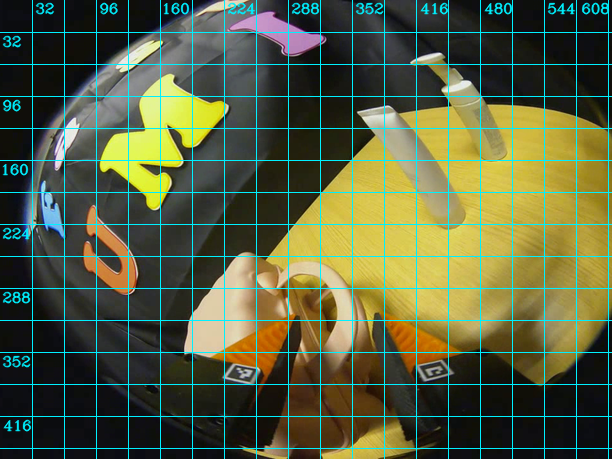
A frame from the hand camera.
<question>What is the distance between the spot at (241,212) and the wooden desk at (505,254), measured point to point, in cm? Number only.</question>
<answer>48.3</answer>
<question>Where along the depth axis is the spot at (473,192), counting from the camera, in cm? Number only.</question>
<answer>17.8</answer>
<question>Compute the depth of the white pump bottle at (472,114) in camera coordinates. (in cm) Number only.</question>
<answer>12.8</answer>
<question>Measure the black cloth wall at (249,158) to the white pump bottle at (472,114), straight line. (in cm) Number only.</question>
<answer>41.6</answer>
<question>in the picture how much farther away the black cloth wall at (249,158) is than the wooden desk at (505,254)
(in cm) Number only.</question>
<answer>29.8</answer>
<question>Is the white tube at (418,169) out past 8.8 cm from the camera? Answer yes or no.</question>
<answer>Yes</answer>
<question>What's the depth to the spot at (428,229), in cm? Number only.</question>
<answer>21.1</answer>
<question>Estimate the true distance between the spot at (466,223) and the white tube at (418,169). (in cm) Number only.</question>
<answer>10.2</answer>
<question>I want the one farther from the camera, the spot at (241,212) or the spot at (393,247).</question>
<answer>spot at (241,212)</answer>
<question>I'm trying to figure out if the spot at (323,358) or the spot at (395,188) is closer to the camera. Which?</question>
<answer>spot at (323,358)</answer>
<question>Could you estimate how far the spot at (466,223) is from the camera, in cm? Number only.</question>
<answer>17.0</answer>
